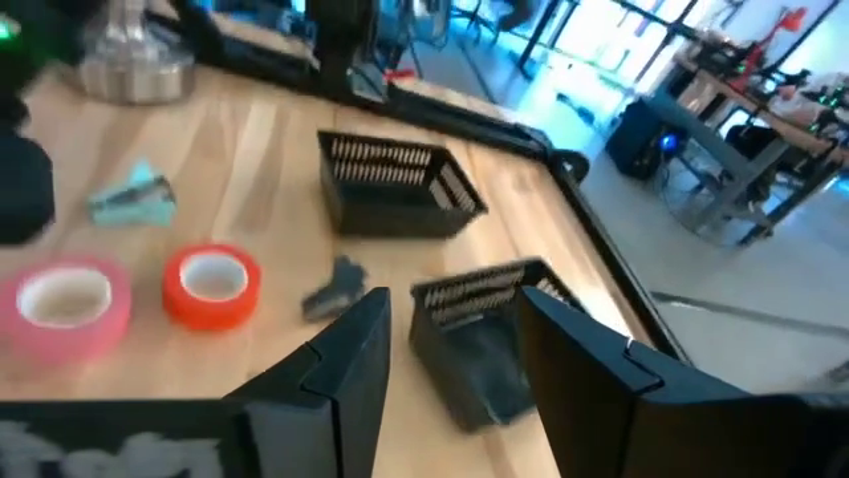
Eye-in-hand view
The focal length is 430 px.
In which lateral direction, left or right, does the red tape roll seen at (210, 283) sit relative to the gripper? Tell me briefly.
Should be left.
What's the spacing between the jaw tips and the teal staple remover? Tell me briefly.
About 31 cm from the teal staple remover.
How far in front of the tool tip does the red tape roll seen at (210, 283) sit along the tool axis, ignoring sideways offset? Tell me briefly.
Around 18 cm to go.
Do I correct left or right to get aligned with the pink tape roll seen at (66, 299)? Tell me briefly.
My answer: left.
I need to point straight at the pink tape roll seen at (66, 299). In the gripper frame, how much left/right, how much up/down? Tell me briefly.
It's 23 cm left and 7 cm down.
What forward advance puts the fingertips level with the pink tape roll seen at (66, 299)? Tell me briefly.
Around 14 cm forward.
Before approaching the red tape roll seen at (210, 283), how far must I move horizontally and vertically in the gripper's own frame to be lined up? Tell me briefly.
The gripper should go 16 cm left and 8 cm down.
